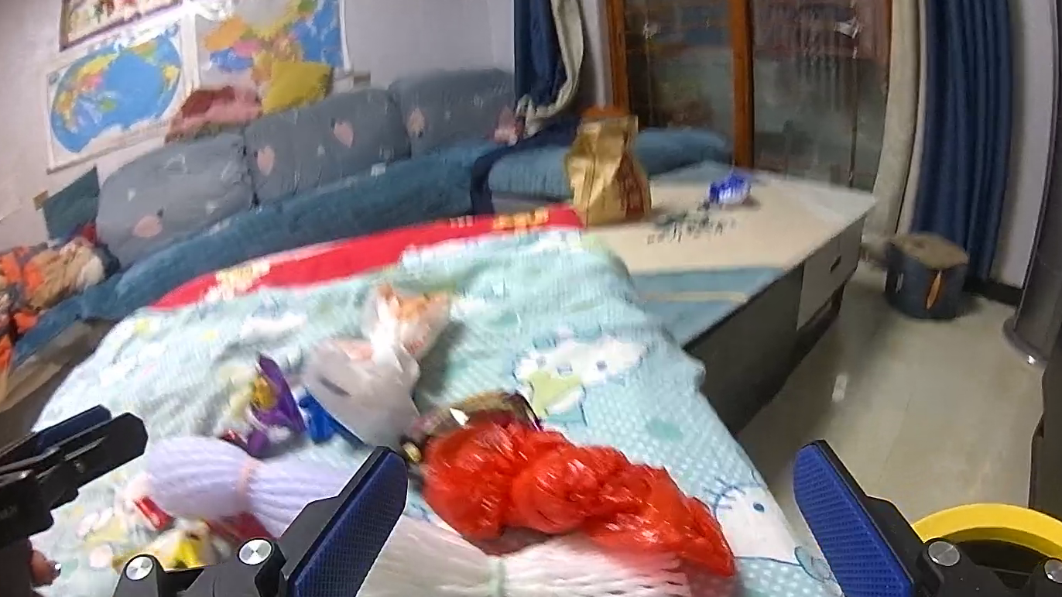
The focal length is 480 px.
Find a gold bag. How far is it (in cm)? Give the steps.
Position in the image: (606, 167)
Endpoints: (565, 175), (638, 161)
Apparent span = √((638 − 565)² + (175 − 161)²) = 74 px
Actual span ≈ 17.4 cm
Depth = focal length × actual span ÷ apparent span = 480 × 17.4 ÷ 74 = 112.9 cm
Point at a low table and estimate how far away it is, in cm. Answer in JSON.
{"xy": [748, 235], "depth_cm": 102.2}
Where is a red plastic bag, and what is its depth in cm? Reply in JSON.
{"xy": [570, 490], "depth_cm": 18.6}
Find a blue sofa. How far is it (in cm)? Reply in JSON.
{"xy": [299, 180], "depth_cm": 211.2}
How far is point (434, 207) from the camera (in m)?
2.051
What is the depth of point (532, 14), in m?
2.354
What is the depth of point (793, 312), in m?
1.013
